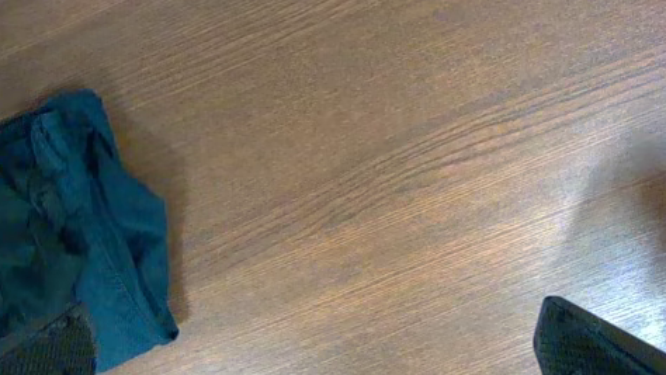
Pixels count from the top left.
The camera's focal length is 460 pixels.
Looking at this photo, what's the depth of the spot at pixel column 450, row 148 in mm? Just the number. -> 405
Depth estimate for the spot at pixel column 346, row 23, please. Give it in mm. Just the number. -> 407
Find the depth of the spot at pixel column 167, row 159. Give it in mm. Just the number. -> 422
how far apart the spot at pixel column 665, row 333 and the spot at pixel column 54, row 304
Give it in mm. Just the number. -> 514
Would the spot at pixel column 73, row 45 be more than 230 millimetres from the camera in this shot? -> yes
